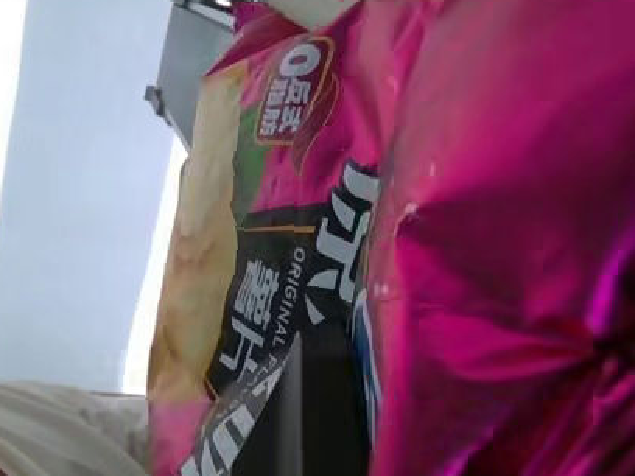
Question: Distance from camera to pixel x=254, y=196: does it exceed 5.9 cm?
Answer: yes

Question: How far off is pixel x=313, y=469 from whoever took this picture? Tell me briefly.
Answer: Roughly 6.3 cm.

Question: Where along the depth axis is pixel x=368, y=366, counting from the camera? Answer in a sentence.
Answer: The depth is 6.8 cm.

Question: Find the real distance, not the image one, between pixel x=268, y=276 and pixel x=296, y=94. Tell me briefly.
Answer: Approximately 3.4 cm.

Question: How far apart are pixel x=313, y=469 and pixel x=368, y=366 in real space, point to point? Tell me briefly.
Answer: About 1.3 cm.

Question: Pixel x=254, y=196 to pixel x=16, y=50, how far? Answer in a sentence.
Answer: It's about 87.6 cm.

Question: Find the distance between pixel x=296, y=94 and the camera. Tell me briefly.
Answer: 11.4 cm, roughly.

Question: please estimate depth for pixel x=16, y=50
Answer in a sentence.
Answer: It's 85.1 cm away.

